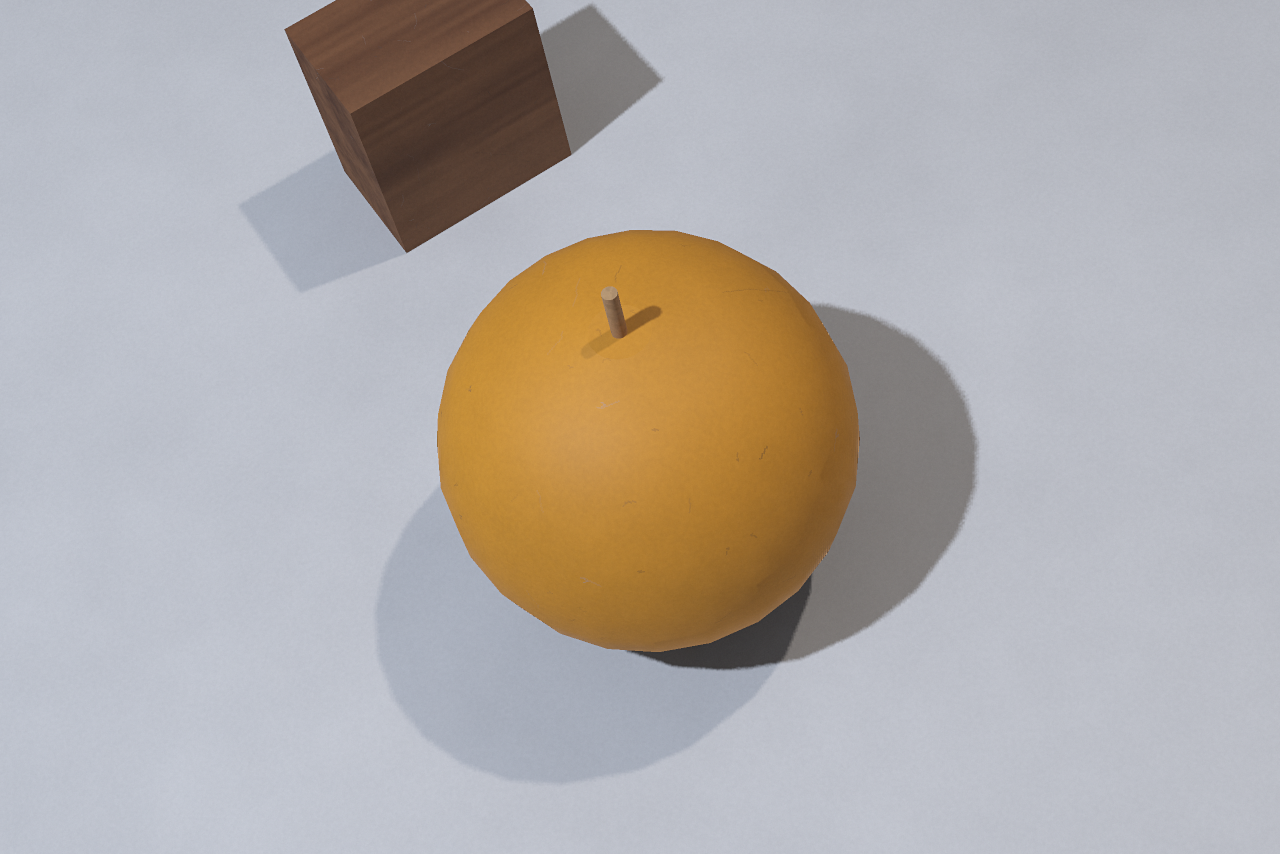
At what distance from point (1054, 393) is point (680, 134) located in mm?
97

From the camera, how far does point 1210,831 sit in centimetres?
30.7

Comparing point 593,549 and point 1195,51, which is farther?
point 1195,51

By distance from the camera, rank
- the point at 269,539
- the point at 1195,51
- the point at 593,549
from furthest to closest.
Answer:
the point at 1195,51
the point at 269,539
the point at 593,549

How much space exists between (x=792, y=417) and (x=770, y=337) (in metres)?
0.013

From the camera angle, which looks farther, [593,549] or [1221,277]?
[1221,277]

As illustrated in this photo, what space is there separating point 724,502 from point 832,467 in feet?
0.073

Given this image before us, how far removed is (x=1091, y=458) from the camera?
1.132 ft

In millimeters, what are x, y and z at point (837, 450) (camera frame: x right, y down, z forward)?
(31, 4, 304)

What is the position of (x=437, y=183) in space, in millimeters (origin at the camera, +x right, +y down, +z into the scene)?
(-40, -48, 381)

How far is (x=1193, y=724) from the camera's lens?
0.317m

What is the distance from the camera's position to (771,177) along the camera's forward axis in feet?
1.273

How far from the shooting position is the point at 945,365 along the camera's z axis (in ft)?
1.179

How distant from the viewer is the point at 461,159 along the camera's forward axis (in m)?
0.380

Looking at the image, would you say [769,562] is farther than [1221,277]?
No

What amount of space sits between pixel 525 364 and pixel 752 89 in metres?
0.127

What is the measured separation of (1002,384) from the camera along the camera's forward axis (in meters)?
0.355

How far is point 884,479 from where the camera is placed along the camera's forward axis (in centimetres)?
34.9

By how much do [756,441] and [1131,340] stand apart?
0.325ft

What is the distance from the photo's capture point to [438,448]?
318mm

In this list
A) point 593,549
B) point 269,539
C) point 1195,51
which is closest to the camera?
point 593,549

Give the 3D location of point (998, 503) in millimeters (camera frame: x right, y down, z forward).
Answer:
(63, 14, 343)

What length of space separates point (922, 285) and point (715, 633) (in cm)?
9.4
